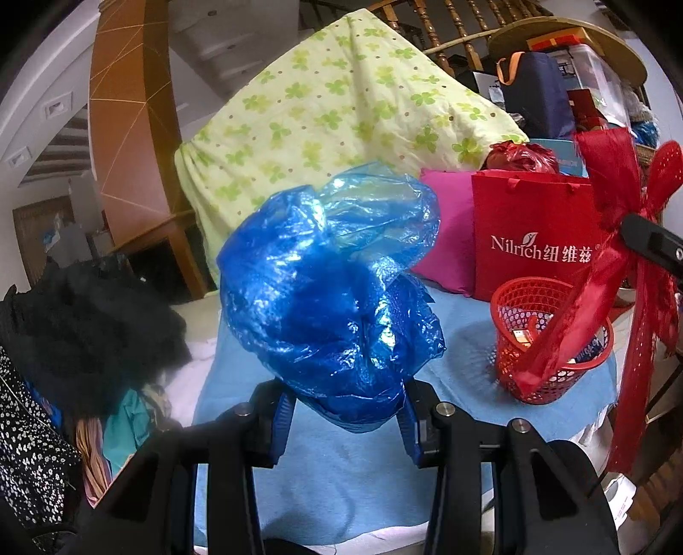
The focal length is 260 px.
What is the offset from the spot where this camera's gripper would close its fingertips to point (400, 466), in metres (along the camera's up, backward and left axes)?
(-0.221, -0.187, -0.087)

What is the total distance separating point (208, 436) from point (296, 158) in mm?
1221

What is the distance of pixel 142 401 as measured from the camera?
47.7 centimetres

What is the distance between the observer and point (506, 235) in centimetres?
48.5

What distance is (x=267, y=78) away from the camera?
92.8 cm

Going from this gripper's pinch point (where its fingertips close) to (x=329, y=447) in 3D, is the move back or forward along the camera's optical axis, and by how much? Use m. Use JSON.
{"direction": "forward", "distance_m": 0.249}

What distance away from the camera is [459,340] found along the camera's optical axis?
0.521 meters

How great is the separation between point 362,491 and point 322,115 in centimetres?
133.4

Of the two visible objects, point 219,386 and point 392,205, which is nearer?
point 392,205

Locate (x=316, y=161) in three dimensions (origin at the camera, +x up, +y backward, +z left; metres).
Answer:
(0.604, -1.092, 0.110)

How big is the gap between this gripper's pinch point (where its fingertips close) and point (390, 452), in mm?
309

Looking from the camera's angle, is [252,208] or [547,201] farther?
[252,208]

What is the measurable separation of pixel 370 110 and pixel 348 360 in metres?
1.165

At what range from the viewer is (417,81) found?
2.536ft

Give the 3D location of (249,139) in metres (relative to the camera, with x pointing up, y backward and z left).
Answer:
(0.719, -1.021, 0.429)

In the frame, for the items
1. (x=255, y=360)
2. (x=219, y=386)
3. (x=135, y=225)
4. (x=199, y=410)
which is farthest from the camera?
(x=135, y=225)

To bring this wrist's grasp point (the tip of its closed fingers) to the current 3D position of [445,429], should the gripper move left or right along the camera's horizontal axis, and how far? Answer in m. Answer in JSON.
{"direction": "right", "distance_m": 0.032}

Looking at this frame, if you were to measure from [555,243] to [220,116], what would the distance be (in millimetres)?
1406

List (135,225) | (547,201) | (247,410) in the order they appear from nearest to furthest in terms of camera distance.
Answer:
(247,410) → (547,201) → (135,225)

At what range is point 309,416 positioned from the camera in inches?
17.61

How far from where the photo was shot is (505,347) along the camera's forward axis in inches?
13.43

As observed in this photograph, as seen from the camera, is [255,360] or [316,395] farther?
[255,360]

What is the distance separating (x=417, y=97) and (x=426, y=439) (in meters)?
1.073

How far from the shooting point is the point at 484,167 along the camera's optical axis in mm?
666

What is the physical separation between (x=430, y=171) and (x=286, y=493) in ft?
3.327

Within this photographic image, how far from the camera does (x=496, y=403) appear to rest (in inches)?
14.04

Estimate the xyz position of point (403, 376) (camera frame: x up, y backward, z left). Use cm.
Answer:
(-3.0, -8.8, -2.2)
